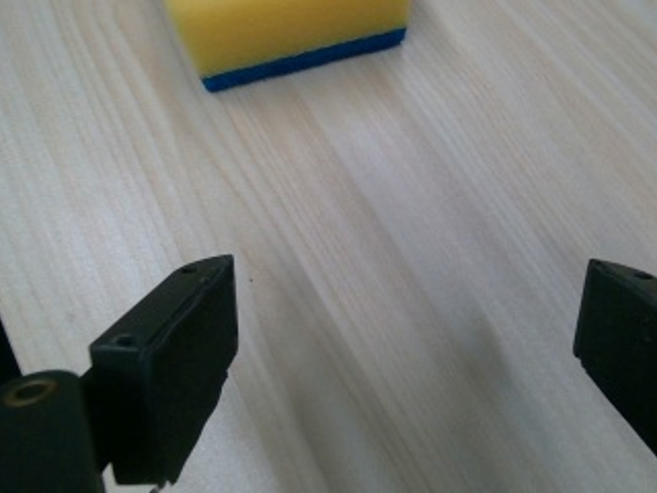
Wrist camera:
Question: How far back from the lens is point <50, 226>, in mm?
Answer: approx. 140 millimeters

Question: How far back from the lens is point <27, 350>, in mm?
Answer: approx. 130 millimeters

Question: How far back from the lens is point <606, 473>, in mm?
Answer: approx. 114 millimeters

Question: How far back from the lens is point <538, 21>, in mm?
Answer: approx. 153 millimeters

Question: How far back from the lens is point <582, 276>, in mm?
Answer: approx. 128 millimeters

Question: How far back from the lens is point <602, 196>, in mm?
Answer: approx. 134 millimeters

